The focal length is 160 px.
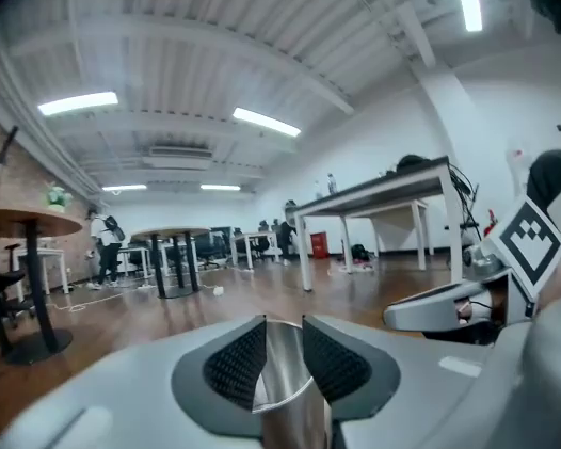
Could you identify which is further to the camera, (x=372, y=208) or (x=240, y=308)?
(x=372, y=208)

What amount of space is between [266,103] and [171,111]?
1.758 m

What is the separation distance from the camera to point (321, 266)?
2580 millimetres

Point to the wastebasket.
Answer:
(291, 417)

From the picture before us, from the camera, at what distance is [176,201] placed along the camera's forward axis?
4.615m

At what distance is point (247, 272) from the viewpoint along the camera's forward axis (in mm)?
2888

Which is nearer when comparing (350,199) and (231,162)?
(350,199)

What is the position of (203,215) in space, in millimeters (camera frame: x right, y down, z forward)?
(-2546, -307, 5033)

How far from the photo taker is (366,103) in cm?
241.9

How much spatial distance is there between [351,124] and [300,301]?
3269 mm

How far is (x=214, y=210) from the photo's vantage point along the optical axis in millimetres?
5297

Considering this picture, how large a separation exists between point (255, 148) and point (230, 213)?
245.5 cm

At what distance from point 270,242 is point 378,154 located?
339.0 cm

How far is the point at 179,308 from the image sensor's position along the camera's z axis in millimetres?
1167

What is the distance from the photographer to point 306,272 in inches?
54.84

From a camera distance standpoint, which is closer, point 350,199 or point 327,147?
point 350,199

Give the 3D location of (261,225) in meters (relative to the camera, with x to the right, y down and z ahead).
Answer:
(-0.559, 0.028, 4.781)

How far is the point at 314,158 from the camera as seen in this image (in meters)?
3.637
